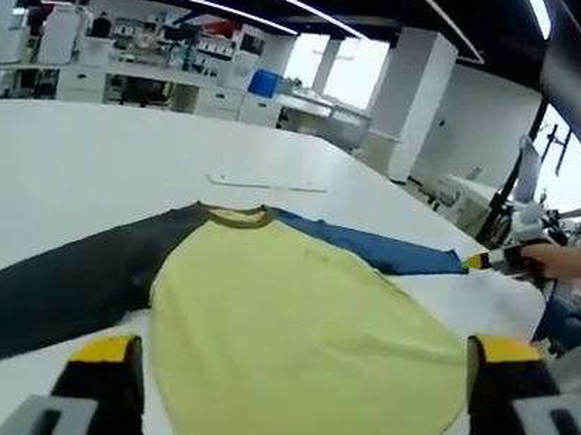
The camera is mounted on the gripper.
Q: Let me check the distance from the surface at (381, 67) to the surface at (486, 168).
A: It's about 285.2 cm.
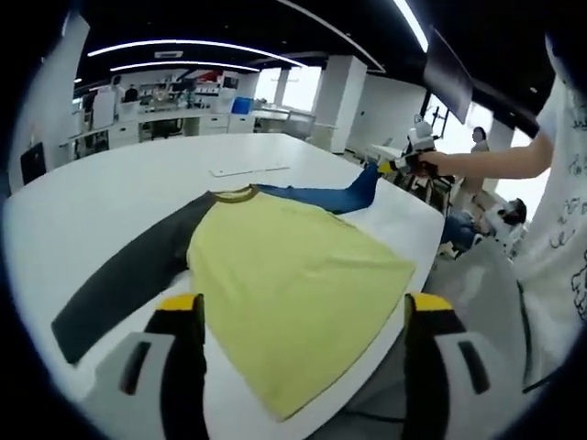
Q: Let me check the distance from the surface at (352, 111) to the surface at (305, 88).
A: It's about 198.7 cm.
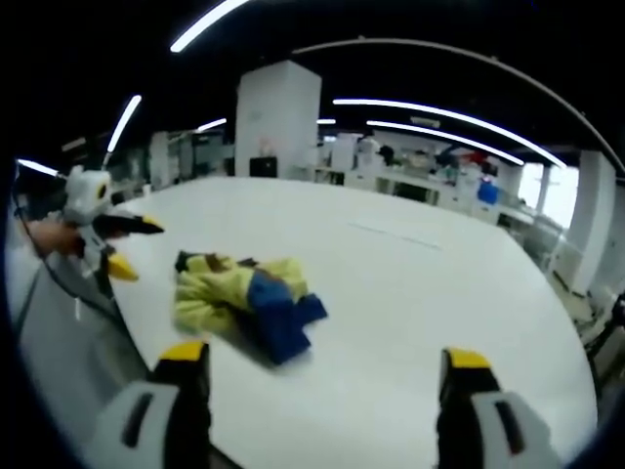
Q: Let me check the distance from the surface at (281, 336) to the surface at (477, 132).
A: It's about 740.1 cm.
